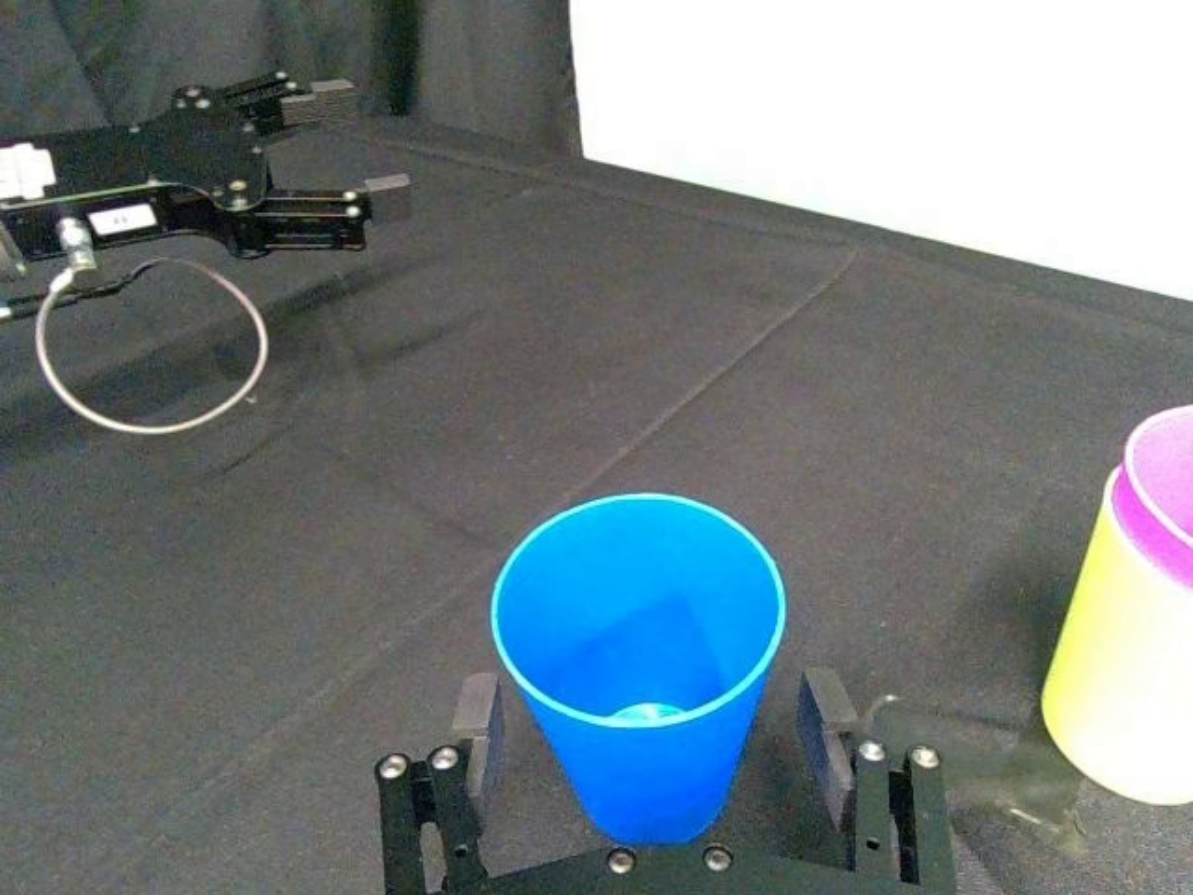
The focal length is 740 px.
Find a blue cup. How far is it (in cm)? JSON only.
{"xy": [640, 653], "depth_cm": 21.2}
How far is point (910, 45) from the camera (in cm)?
64.8
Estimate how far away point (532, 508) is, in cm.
30.4
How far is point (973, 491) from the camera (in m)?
0.291
